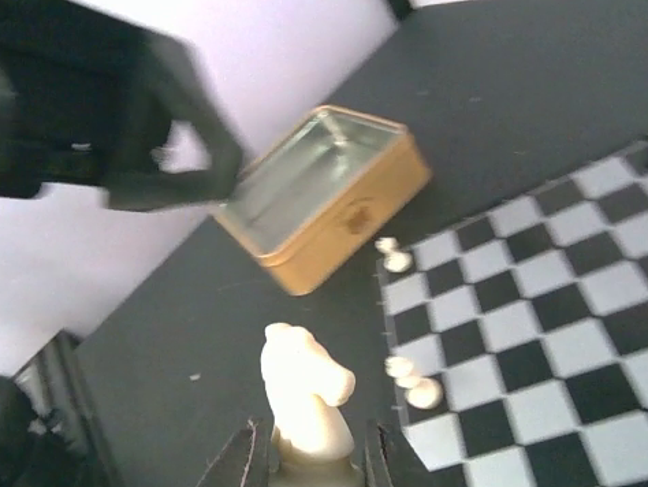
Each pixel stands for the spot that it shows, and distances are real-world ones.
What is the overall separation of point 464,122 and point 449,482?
14.76 inches

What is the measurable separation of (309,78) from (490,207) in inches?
19.73

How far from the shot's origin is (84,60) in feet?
0.582

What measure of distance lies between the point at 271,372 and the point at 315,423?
0.011 metres

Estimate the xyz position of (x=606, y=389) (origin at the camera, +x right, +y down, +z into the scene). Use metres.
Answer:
(0.150, 0.077, 0.286)

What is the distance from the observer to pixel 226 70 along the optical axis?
0.776 meters

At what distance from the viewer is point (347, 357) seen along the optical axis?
421 millimetres

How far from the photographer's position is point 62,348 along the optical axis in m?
0.696

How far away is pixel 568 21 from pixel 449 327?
404mm

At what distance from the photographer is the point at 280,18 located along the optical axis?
798 mm

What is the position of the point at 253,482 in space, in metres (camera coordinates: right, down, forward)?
(-0.009, 0.031, 0.068)

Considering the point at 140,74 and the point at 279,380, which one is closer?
the point at 279,380

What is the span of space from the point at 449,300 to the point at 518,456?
0.125 m

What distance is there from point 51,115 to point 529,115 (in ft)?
1.446

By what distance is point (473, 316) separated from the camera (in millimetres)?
363

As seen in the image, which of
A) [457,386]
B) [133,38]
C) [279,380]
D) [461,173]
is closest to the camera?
[279,380]

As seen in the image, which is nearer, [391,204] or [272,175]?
[391,204]

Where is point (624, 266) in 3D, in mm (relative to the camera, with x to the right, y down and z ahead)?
(182, 14, 331)

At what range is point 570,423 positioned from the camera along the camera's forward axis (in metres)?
0.283

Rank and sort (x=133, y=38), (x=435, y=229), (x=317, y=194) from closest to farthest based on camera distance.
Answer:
1. (x=133, y=38)
2. (x=435, y=229)
3. (x=317, y=194)

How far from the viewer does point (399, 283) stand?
42.4cm

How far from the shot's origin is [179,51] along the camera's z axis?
183mm

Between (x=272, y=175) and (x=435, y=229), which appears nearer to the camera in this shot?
(x=435, y=229)
